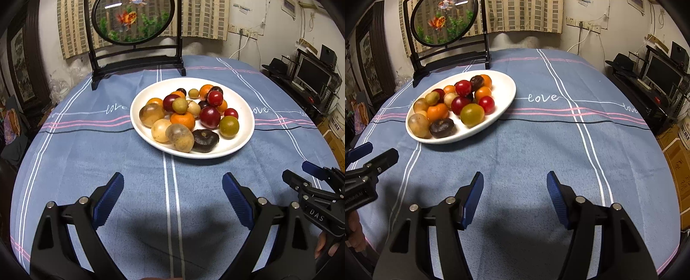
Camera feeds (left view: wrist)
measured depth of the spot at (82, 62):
881mm
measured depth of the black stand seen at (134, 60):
436mm
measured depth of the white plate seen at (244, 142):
189mm
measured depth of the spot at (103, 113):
292mm
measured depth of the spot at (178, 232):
134mm
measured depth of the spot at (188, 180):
187mm
